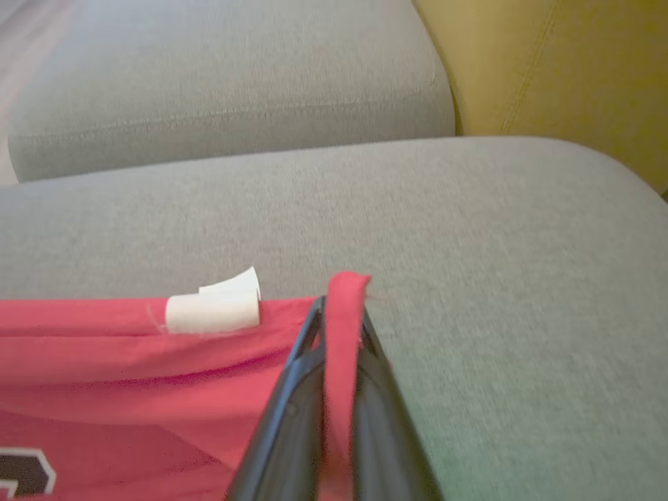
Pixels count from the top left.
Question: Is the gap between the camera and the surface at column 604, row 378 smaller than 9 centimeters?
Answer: no

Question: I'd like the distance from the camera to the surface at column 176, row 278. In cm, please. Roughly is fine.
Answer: 20

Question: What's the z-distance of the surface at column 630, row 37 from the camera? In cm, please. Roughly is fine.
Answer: 30

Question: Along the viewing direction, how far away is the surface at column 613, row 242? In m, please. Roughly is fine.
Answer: 0.22

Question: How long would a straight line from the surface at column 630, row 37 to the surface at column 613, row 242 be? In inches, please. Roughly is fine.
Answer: 8

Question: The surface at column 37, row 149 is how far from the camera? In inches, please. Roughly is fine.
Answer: 15

